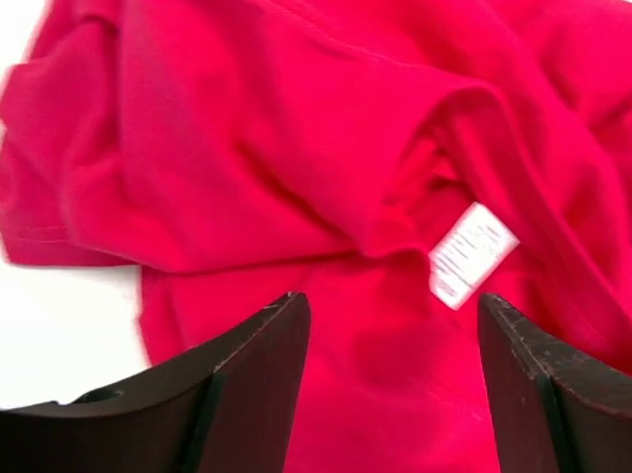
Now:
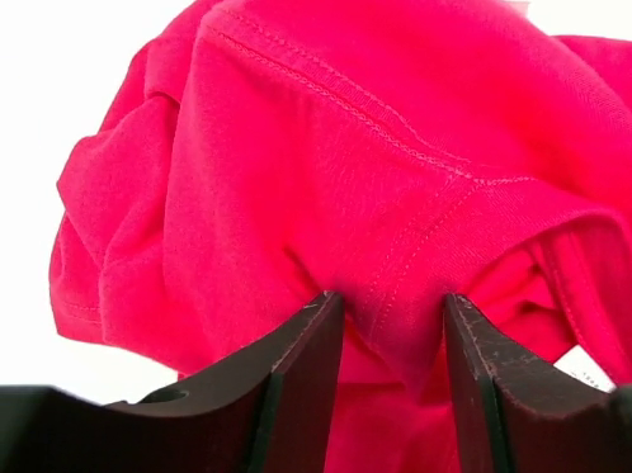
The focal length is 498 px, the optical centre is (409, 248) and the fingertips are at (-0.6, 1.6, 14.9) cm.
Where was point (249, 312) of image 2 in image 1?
[213, 202]
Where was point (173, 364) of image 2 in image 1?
[144, 259]
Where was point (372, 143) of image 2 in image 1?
[310, 38]
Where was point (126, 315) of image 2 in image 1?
[90, 220]
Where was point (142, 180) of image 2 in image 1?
[87, 99]
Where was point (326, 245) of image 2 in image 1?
[276, 133]
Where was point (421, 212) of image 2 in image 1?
[356, 91]
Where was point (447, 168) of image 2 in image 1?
[371, 53]
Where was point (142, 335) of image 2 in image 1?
[110, 237]
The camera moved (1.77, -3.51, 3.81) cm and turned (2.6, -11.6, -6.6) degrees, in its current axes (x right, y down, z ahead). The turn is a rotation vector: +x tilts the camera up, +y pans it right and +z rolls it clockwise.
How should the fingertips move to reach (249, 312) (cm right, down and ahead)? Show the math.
In image 1: (213, 202)
Lens distortion: small
With the camera's turn undone = (213, 202) rotated by (-2.6, 11.6, 6.6) degrees = (327, 211)
Parallax in y = 211 − 312 = -101 px
Pixels from centre = 211 − 248 = -37 px
Depth = (focal length × move down − pixels from centre × move ahead) / parallax = (498 × (-3.51) − (-37) × 3.81) / (-101) = (-1747.98 − (-140.97)) / (-101) = -1607.01 / (-101) = 15.9 cm
Right of the camera = (x − centre x) × depth / focal length = (249 − 409) × 15.9 / 498 = -5.1 cm
Down from the camera = (y − centre y) × depth / focal length = (312 − 248) × 15.9 / 498 = 2.0 cm
Offset = (right, down, depth) − fingertips = (-5.1, 2.0, 15.9) − (-0.6, 1.6, 14.9) = (-4.5, 0.4, 1.0) cm
Is that point where the fingertips would close? maybe
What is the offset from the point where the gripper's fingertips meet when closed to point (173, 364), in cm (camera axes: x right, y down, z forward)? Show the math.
In image 1: (144, 259)
Lens distortion: small
With the camera's turn undone = (144, 259) rotated by (-2.6, 11.6, 6.6) degrees = (261, 257)
Parallax in y = 257 − 364 = -107 px
Pixels from centre = 257 − 248 = 9 px
Depth = (focal length × move down − pixels from centre × move ahead) / parallax = (498 × (-3.51) − 9 × 3.81) / (-107) = (-1747.98 − 34.29) / (-107) = -1782.27 / (-107) = 16.7 cm
Right of the camera = (x − centre x) × depth / focal length = (173 − 409) × 16.7 / 498 = -7.9 cm
Down from the camera = (y − centre y) × depth / focal length = (364 − 248) × 16.7 / 498 = 3.9 cm
Offset = (right, down, depth) − fingertips = (-7.9, 3.9, 16.7) − (-0.6, 1.6, 14.9) = (-7.3, 2.3, 1.8) cm
Is that point where the fingertips would close? no
